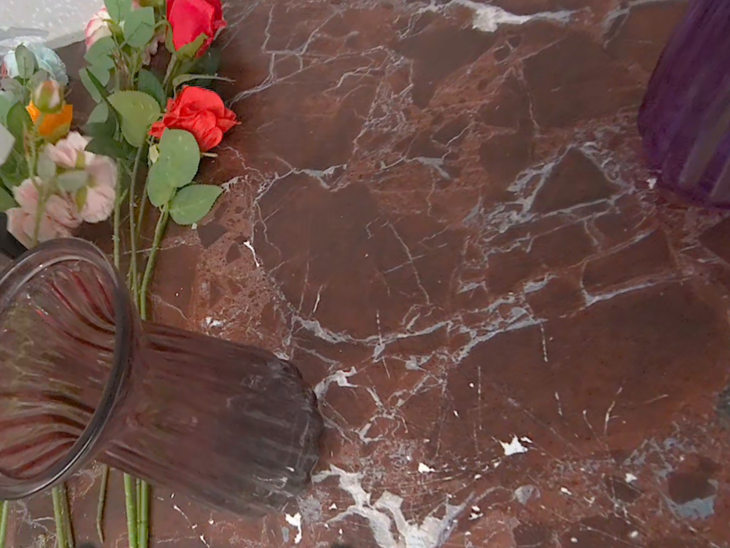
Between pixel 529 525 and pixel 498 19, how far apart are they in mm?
330

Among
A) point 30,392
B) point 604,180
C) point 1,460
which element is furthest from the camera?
point 604,180

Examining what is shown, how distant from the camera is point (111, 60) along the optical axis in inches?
20.09

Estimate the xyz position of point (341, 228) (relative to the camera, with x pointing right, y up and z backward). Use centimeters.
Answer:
(-2.2, 3.2, -41.4)

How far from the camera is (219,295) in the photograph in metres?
0.422

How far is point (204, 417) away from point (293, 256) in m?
0.189

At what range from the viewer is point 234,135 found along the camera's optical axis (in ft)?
1.570

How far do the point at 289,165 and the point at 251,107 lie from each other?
3.22 inches

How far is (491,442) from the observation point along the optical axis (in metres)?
0.339

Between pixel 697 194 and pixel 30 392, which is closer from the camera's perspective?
pixel 30 392

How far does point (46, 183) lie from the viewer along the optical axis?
44.9cm

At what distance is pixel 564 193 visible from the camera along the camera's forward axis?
0.382m

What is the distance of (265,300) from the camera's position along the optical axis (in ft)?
1.346

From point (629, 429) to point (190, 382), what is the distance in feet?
0.763

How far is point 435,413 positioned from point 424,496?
46 mm

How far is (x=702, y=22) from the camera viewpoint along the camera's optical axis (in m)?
0.287

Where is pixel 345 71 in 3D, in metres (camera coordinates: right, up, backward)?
(-0.020, 0.164, -0.467)

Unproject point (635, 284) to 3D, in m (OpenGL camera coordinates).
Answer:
(0.143, -0.005, -0.353)

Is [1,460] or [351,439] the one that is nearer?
[1,460]

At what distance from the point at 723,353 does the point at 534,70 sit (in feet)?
0.661

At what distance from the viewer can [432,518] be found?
0.331 m

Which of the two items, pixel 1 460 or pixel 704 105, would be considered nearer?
pixel 1 460

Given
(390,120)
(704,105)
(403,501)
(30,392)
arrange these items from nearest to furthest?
1. (30,392)
2. (704,105)
3. (403,501)
4. (390,120)
